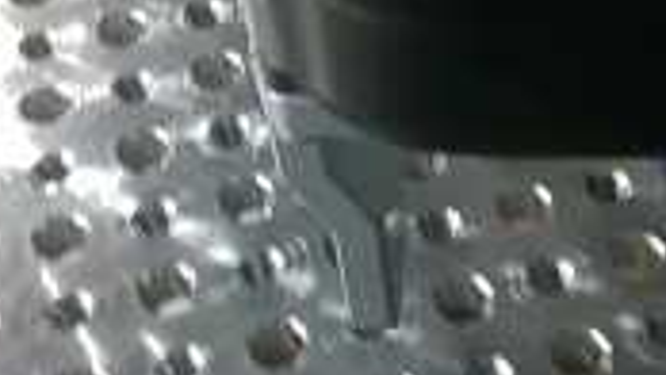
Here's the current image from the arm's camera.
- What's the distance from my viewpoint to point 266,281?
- ~18.3 cm.
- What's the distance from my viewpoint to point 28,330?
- ~18.3 cm.
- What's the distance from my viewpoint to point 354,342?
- ~17.5 cm.
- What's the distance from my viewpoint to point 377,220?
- ~15.2 cm.
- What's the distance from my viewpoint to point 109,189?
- ~19.7 cm.
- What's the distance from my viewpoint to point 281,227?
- ~18.8 cm.
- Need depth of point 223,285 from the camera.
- ~18.3 cm.
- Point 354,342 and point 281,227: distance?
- ~2.4 cm.
